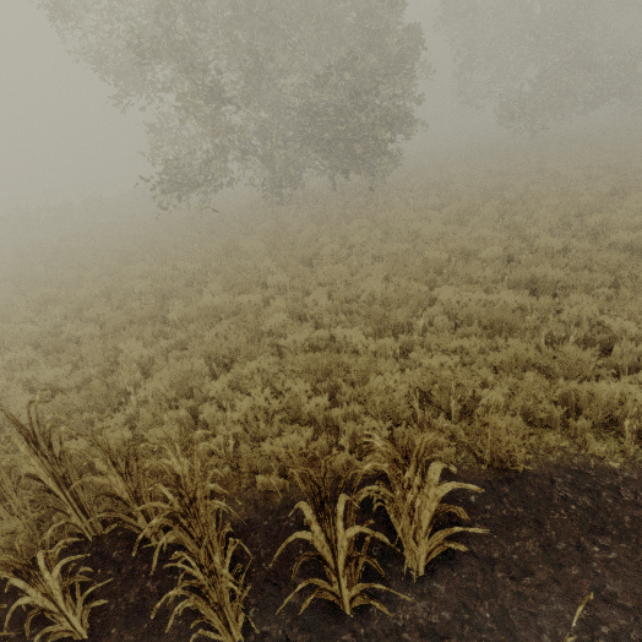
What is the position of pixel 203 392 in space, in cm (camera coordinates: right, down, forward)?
(-187, 115, 622)

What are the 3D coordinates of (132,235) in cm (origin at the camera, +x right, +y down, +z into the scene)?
(-959, -433, 1991)

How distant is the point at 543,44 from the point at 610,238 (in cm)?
2472

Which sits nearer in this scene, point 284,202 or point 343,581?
point 343,581

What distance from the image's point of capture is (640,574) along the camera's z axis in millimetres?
3417

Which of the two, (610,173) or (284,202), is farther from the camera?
(284,202)

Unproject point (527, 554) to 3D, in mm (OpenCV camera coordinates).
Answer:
(1935, 2191, 3682)

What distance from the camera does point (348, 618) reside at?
341 cm

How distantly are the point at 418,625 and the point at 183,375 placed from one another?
4.74 meters

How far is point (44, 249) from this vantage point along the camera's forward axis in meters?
19.6

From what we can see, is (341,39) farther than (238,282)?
Yes

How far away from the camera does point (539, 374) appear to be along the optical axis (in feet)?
17.7

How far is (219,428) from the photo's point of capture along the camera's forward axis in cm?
554

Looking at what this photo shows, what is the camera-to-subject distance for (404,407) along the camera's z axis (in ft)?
17.5

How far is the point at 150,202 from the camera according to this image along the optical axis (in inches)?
1224

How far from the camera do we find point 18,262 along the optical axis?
1742 centimetres

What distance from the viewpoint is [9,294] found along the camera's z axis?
12877 millimetres

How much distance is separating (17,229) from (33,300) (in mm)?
21180

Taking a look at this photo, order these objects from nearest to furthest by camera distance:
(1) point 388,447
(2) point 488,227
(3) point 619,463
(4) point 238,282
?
(1) point 388,447 → (3) point 619,463 → (4) point 238,282 → (2) point 488,227

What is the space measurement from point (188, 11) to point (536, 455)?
16993 mm

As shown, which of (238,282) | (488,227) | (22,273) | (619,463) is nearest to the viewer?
(619,463)

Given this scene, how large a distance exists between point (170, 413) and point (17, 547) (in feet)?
9.16
